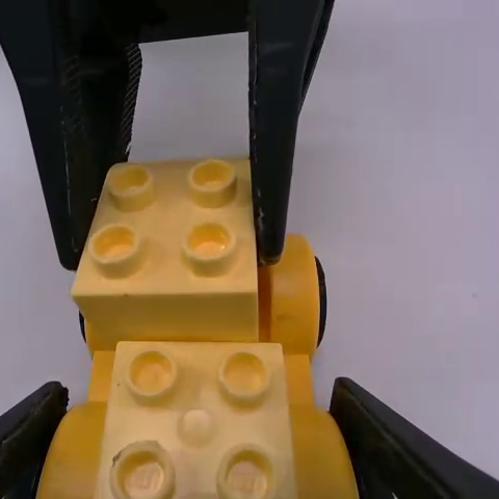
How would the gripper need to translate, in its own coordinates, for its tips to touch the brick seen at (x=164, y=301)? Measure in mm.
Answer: 6 left; 34 up; 9 back
